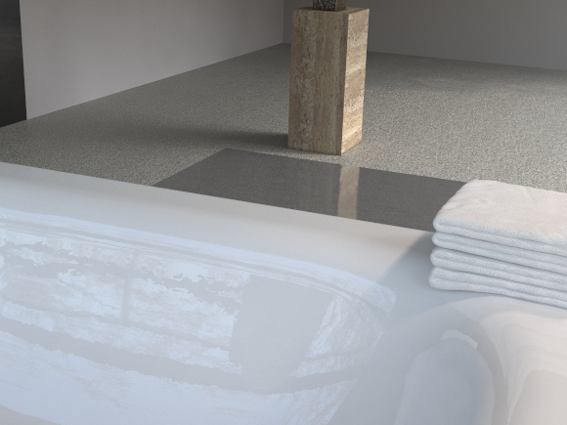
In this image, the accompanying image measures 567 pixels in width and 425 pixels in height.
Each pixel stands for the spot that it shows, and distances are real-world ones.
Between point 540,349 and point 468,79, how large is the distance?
17.8 ft

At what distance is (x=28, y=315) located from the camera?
78.5 inches

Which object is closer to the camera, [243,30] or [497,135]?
[497,135]

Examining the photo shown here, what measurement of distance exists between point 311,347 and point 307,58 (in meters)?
2.69

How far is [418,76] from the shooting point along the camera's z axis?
657 centimetres

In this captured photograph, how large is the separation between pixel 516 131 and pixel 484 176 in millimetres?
1028

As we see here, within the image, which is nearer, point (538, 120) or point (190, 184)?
point (190, 184)

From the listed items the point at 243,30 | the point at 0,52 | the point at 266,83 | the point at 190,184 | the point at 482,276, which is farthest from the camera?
the point at 243,30

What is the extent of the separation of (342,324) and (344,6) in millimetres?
2856

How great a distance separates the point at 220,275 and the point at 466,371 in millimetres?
610

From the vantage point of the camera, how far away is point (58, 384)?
6.32 feet

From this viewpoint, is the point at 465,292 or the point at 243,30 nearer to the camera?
the point at 465,292

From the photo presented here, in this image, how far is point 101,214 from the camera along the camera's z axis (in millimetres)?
1957

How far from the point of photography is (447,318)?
1.57 meters

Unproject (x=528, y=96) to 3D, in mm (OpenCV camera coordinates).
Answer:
(1710, -812, 5989)

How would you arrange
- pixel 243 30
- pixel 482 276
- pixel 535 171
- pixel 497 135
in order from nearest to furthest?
pixel 482 276
pixel 535 171
pixel 497 135
pixel 243 30

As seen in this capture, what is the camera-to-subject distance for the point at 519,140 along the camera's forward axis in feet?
15.6

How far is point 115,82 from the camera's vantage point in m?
5.57

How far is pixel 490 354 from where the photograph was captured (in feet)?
4.59

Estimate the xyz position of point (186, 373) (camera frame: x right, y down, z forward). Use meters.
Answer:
(-0.20, 0.34, 1.84)

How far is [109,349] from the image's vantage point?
191cm

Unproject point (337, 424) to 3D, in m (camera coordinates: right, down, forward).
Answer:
(0.11, 0.41, 1.69)

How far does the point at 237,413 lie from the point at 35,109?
349 cm
